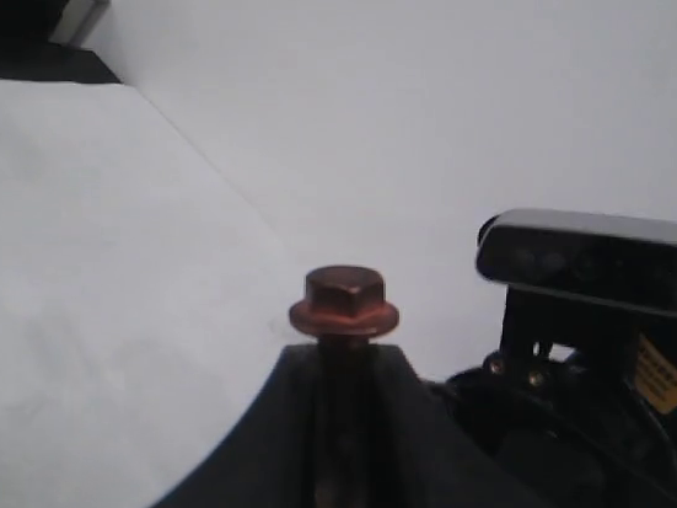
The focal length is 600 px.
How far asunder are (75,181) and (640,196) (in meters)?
0.56

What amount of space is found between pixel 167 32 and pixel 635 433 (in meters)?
0.73

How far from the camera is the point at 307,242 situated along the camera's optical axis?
0.76 m

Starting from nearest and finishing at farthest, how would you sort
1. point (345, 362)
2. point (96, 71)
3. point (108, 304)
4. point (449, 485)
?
point (449, 485) < point (345, 362) < point (108, 304) < point (96, 71)

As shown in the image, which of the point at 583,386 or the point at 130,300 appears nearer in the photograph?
the point at 583,386

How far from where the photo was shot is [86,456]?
39.0 centimetres

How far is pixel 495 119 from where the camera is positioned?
64.4cm

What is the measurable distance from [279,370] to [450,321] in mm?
623

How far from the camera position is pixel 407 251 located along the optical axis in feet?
2.33

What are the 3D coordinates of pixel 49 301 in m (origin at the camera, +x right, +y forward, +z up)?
(-0.218, 0.455, -0.036)

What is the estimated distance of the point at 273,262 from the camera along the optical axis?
74.2cm

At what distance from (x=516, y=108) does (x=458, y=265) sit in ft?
0.60

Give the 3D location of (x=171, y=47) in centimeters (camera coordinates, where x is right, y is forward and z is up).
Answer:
(-21.6, 76.6, 26.7)

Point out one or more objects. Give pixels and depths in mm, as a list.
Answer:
- bolt (343, 308): 108 mm

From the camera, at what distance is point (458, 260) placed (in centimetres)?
68.9

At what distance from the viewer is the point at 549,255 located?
192 mm

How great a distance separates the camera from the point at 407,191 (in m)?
0.69

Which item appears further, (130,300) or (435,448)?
(130,300)
